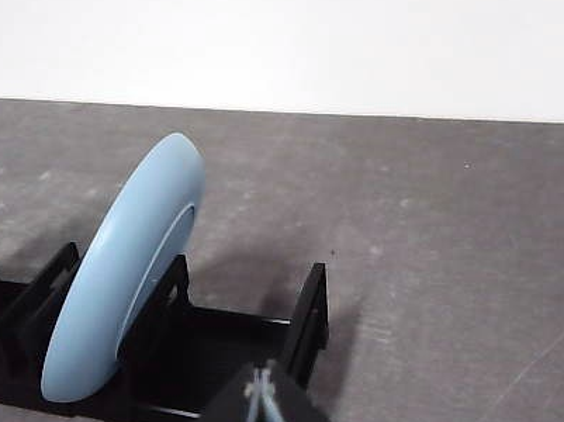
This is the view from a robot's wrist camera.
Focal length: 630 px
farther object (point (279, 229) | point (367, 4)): point (367, 4)
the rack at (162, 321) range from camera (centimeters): 48
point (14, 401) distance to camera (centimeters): 46
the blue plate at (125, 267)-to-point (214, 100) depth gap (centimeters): 53
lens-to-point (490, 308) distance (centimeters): 51
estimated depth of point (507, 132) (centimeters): 75
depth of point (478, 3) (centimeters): 73
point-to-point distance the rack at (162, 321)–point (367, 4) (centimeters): 47
